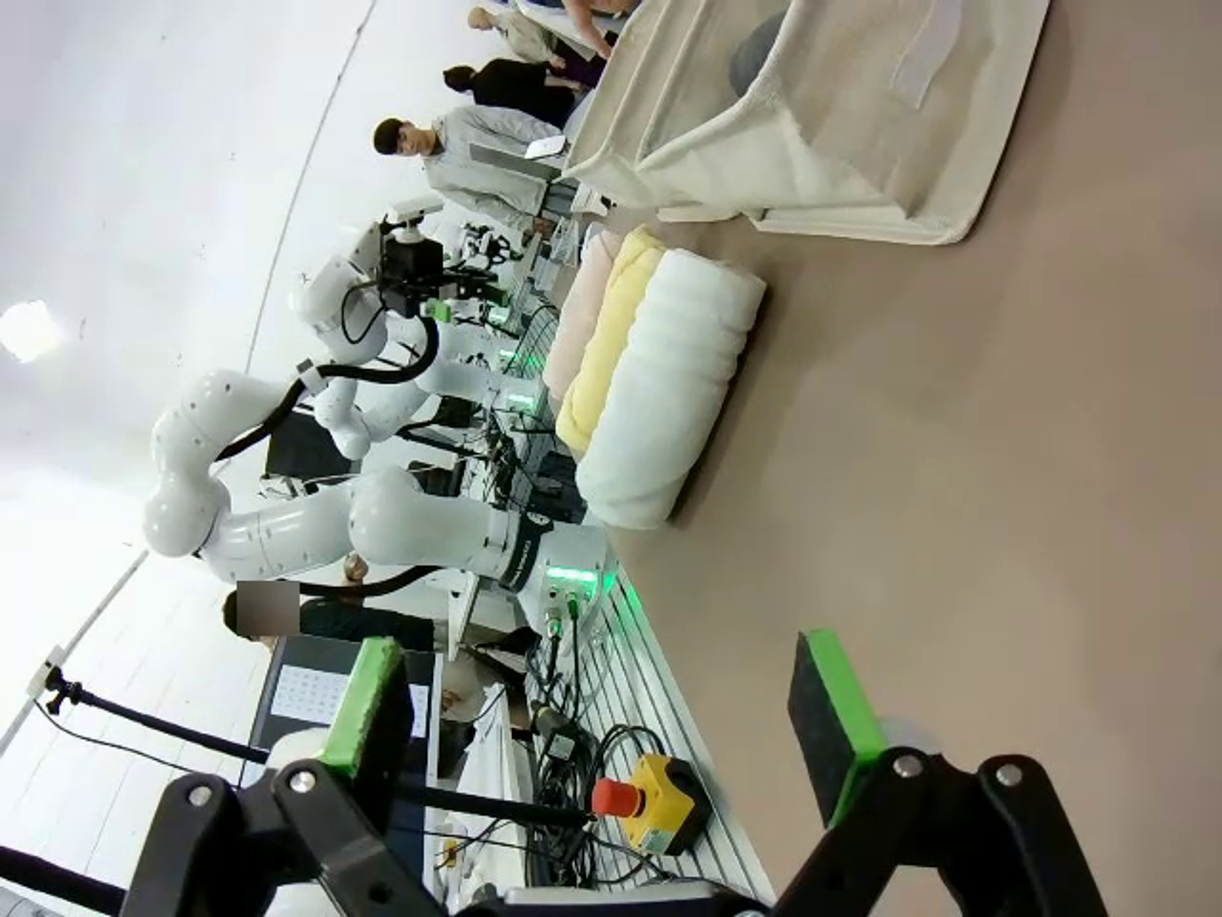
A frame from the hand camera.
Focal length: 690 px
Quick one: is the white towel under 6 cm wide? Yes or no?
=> no
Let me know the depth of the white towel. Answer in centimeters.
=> 48.7 cm
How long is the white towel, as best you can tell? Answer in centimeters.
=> 20.8 cm
